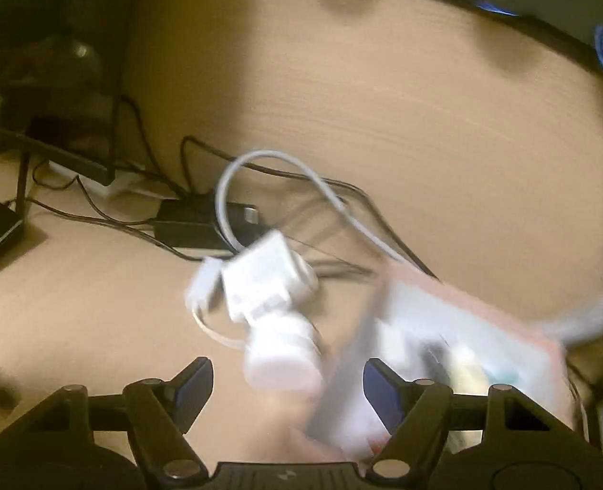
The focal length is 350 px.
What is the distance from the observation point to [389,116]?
30.1cm

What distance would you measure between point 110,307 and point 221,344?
0.340 ft

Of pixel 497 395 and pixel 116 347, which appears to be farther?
pixel 116 347

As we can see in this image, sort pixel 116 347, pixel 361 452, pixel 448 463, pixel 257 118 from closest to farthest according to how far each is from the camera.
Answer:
pixel 448 463 → pixel 361 452 → pixel 116 347 → pixel 257 118

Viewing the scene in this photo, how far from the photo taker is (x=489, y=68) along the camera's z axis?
0.24 metres

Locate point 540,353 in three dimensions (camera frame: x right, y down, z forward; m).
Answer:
(0.216, 0.091, 0.257)

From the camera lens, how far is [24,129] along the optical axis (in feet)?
0.99

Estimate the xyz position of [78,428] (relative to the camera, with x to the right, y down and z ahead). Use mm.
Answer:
(-48, 38, 58)

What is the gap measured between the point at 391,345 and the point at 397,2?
0.992ft

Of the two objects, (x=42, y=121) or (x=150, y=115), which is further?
(x=150, y=115)

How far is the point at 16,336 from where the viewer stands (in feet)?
0.71

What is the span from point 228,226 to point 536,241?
0.995 ft

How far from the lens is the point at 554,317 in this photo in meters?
0.30

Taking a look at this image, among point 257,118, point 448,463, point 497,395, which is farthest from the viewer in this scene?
point 257,118

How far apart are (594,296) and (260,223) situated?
38.0 cm

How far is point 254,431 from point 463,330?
0.19 meters

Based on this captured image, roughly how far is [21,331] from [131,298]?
0.11m

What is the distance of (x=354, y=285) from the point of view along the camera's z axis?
36.5 centimetres

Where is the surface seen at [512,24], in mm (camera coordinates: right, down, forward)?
(177, -189, 216)

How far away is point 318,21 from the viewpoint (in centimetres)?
28.5

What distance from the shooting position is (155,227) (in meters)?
0.35

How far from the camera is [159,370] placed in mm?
235

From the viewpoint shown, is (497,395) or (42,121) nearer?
(497,395)
